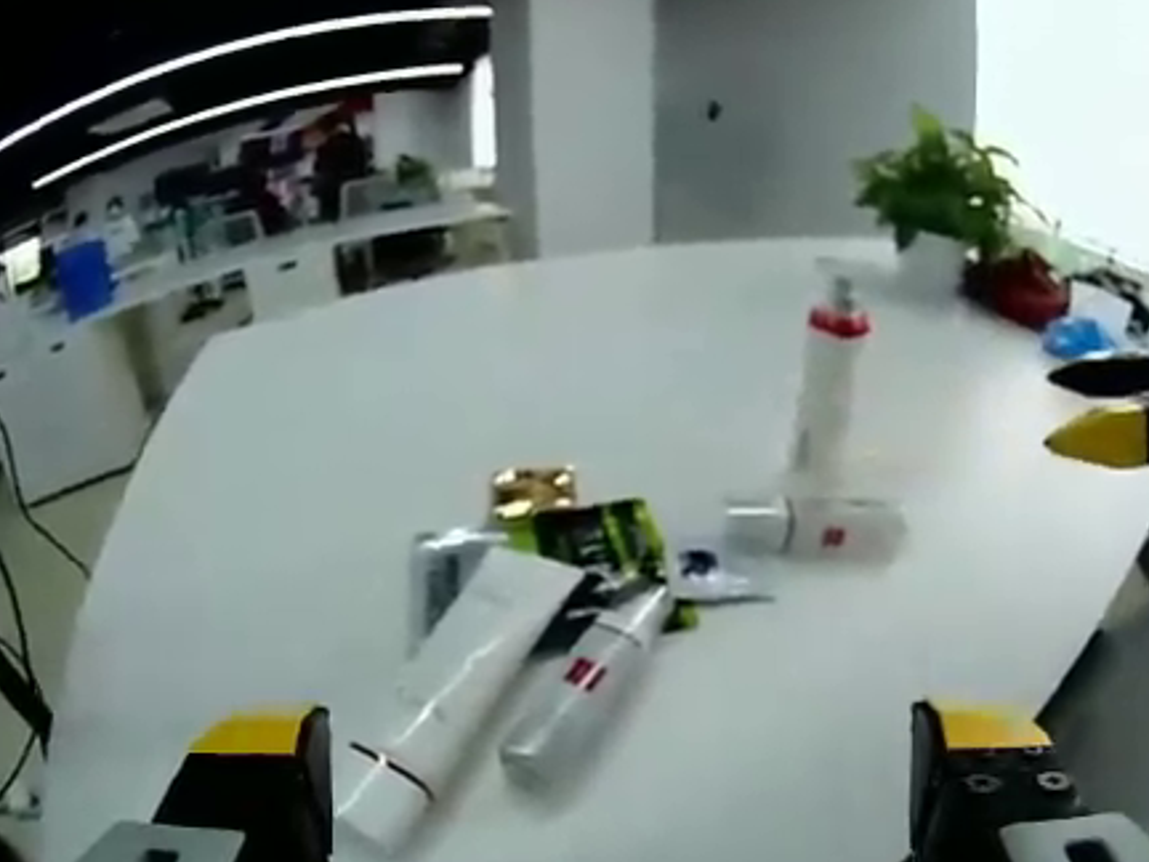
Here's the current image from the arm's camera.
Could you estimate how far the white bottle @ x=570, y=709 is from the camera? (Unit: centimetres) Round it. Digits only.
22

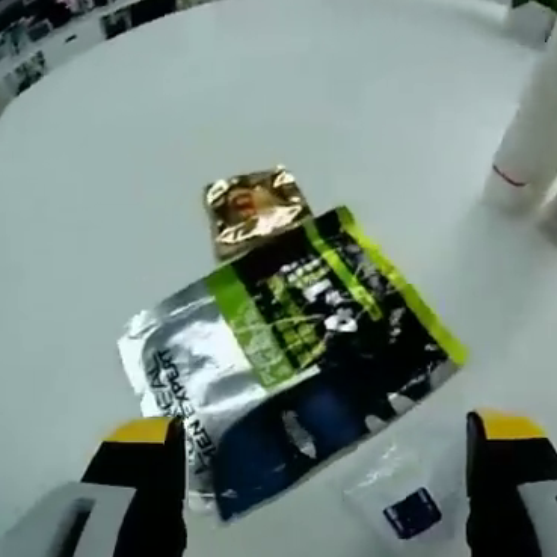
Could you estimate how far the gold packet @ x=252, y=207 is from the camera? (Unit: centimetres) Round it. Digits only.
20

